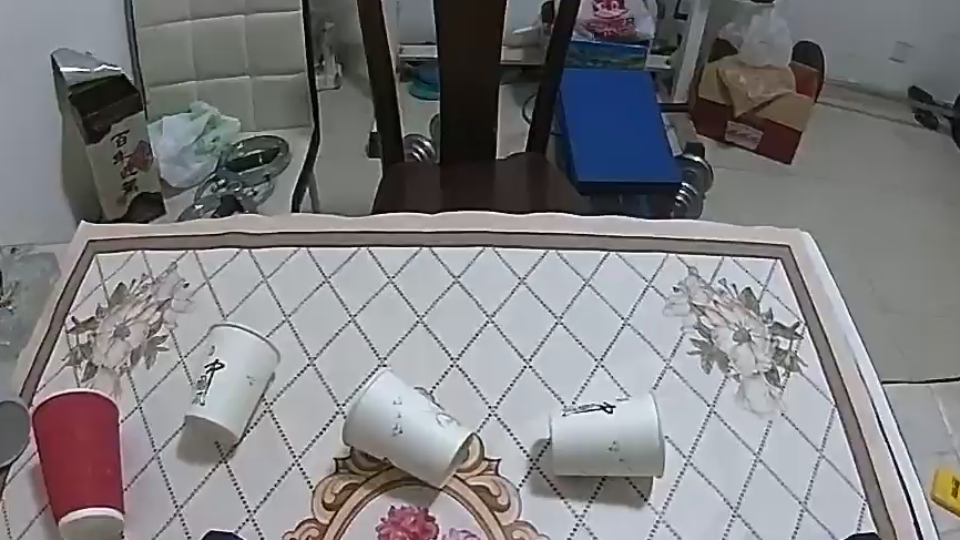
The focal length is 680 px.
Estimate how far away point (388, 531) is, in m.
0.523
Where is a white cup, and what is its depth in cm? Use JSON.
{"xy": [395, 421], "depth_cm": 51.9}
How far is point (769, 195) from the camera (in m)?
2.066
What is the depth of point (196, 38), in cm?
120.6
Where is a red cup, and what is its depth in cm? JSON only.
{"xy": [75, 421], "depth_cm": 46.5}
